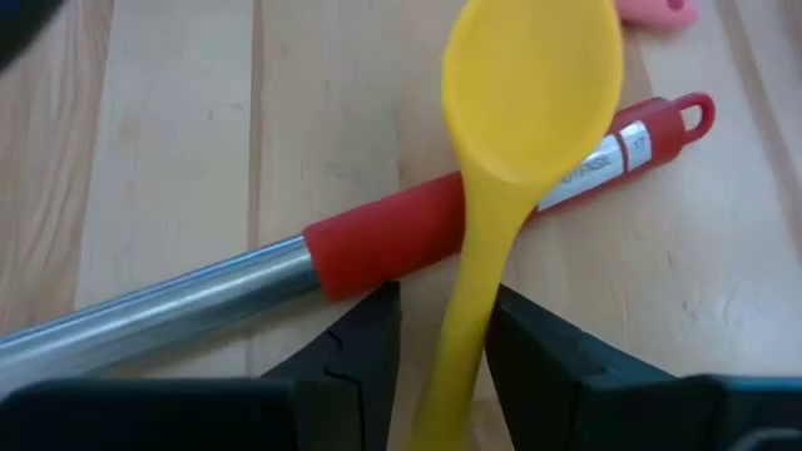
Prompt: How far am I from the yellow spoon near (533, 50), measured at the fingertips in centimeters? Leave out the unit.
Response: 6.4

